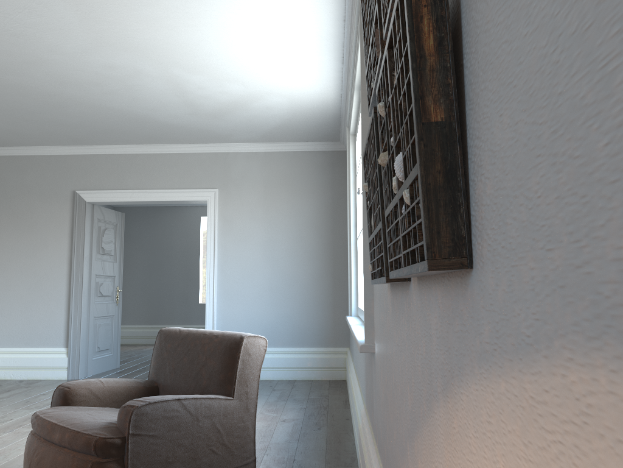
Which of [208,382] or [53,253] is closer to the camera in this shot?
[208,382]

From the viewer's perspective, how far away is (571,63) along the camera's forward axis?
0.40 metres

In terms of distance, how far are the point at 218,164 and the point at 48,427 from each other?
4418 millimetres

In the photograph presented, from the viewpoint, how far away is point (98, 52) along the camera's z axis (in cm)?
393

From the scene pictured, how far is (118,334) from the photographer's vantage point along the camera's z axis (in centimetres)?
716

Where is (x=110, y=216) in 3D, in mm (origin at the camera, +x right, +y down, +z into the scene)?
(-2613, -180, 7011)

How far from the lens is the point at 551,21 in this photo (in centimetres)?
43

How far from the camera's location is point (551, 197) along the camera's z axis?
435 mm

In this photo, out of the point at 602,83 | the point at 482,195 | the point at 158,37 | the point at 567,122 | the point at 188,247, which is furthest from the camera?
the point at 188,247

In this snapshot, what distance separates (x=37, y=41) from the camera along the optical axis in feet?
12.3

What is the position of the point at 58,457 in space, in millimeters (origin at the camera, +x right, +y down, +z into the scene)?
(-1049, 937, 2233)

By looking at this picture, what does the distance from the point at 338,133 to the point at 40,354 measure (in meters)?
4.27

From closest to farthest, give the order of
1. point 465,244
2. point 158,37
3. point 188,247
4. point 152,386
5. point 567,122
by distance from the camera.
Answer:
1. point 567,122
2. point 465,244
3. point 152,386
4. point 158,37
5. point 188,247

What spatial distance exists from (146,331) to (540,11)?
10.6 meters

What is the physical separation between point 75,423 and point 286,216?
4.22 meters

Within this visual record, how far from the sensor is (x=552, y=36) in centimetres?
43

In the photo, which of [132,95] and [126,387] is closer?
[126,387]

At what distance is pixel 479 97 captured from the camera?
2.12 ft

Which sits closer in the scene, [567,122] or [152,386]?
[567,122]

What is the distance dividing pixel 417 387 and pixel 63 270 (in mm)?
6111

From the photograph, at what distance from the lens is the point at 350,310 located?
488 centimetres

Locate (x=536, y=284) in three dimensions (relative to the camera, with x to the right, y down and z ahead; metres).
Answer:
(0.20, 0.05, 0.47)

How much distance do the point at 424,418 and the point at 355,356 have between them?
358cm
